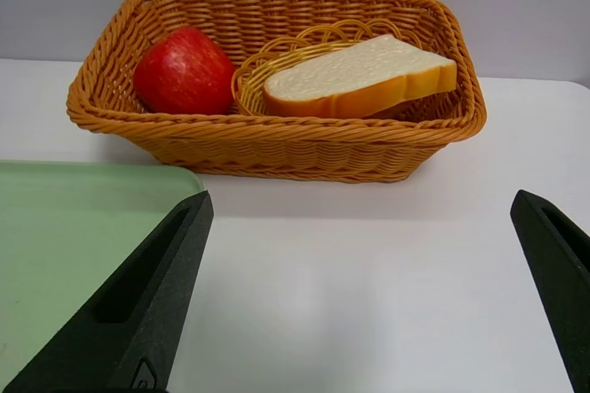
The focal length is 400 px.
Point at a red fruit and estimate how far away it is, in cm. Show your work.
Pixel: (185, 70)
Edge pixels: (136, 69), (234, 71)
Apparent span = sqrt((234 - 136)**2 + (71 - 69)**2) = 98 px
True span ~ 7.4 cm
Depth = focal length * true span / apparent span = 400 * 7.4 / 98 = 30.2 cm
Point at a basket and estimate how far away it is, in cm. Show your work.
Pixel: (281, 147)
Edge pixels: (69, 91), (480, 91)
Apparent span = 480 - 69 = 411 px
True span ~ 29.5 cm
Depth = focal length * true span / apparent span = 400 * 29.5 / 411 = 28.7 cm
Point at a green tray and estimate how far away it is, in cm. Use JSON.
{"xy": [42, 223], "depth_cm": 31.1}
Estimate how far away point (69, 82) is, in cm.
42.5
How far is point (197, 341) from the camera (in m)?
0.262
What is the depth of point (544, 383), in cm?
25.6
